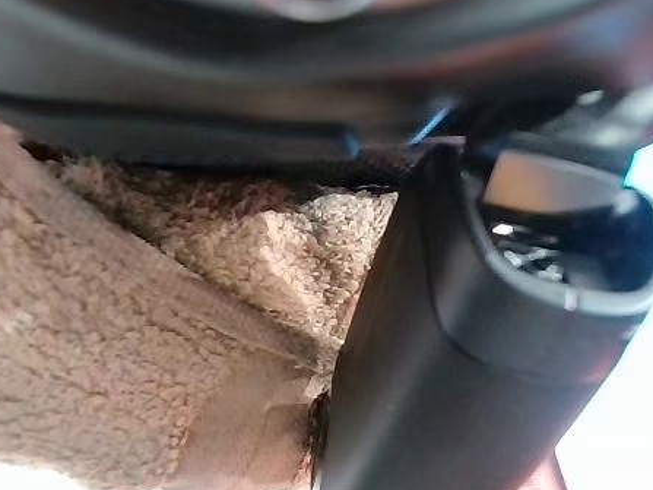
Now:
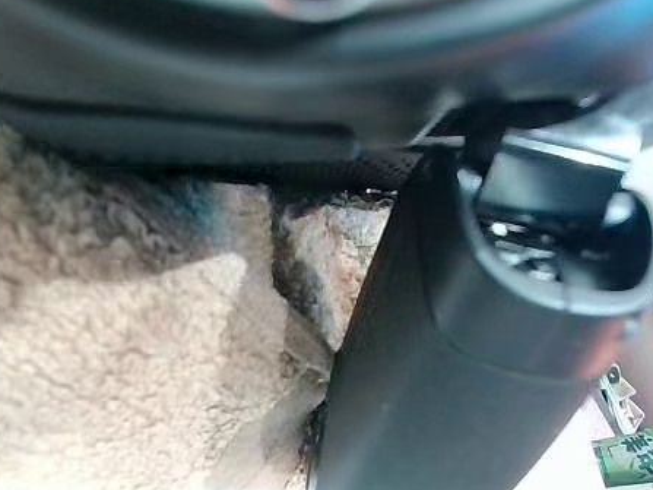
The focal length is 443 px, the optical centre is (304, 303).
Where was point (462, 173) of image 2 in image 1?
on the gripper
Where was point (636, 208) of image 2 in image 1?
on the gripper
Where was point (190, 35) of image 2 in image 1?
on the gripper
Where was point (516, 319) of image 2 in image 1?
on the gripper
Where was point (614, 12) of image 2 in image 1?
on the gripper
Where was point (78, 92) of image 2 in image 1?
on the gripper
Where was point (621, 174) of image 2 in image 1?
on the gripper
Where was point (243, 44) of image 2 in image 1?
on the gripper
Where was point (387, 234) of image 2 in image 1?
on the gripper
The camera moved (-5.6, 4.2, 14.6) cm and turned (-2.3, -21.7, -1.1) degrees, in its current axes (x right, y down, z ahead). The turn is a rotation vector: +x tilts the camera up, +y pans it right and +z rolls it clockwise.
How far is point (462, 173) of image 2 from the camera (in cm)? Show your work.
Match in image 1: it moves with the camera, so can't triangulate
Depth ~ 5.8 cm
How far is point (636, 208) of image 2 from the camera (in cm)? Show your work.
Match in image 1: it moves with the camera, so can't triangulate
Depth ~ 5.6 cm
